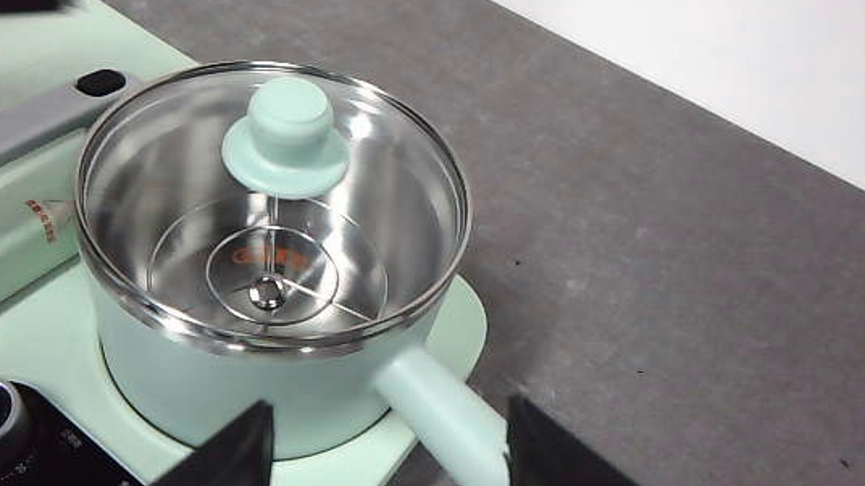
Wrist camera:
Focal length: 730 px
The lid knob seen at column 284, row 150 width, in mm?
43 millimeters.
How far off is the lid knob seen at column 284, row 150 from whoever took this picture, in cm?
26.7 centimeters.
